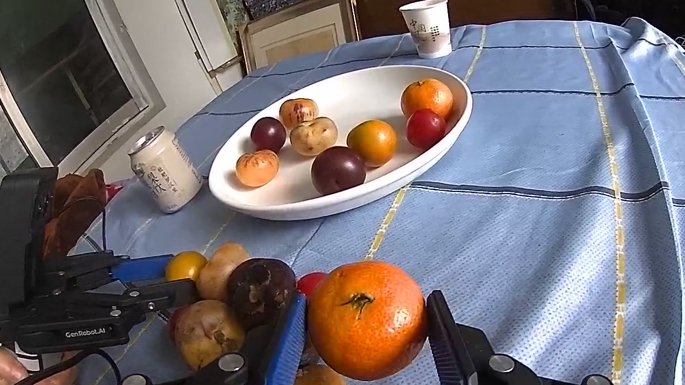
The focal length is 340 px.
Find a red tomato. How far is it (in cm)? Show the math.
Position in the image: (425, 128)
Opposite edges: (410, 143), (438, 115)
Size in the image = √((438 − 410)² + (143 − 115)²) = 40 px
True size ≈ 3.2 cm
Depth = focal length × true size / size in the image = 340 × 3.2 / 40 = 27.2 cm
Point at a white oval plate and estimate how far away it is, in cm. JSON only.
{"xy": [349, 98], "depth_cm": 39.3}
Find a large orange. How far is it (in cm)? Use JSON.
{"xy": [367, 316], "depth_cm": 10.6}
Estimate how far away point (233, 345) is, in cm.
16.8
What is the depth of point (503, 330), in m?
0.15
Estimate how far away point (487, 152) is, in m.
0.26
